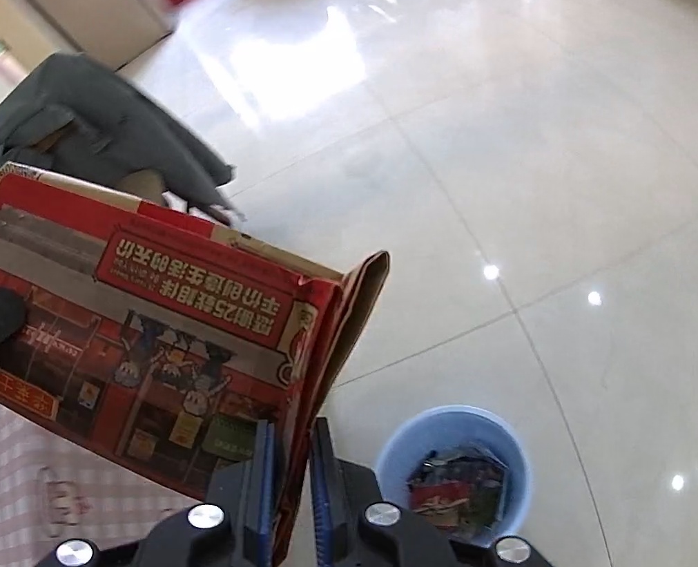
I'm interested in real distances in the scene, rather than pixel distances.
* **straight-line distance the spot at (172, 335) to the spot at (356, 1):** 8.0 feet
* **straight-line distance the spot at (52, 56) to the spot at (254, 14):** 7.0 feet
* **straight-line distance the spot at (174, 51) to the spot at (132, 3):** 2.3 feet
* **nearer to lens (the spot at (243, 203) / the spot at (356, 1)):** the spot at (243, 203)
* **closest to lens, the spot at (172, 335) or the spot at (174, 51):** the spot at (172, 335)
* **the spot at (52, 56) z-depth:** 2.3 feet
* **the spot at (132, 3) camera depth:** 8.3 feet
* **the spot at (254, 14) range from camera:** 7.8 feet
